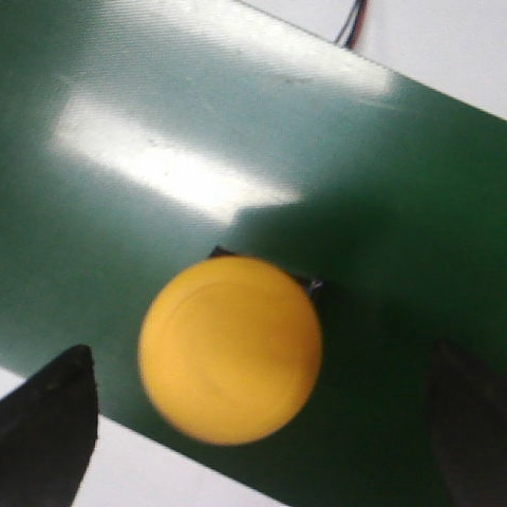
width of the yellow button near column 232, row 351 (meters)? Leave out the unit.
0.039
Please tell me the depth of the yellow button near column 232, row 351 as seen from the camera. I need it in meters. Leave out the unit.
0.105
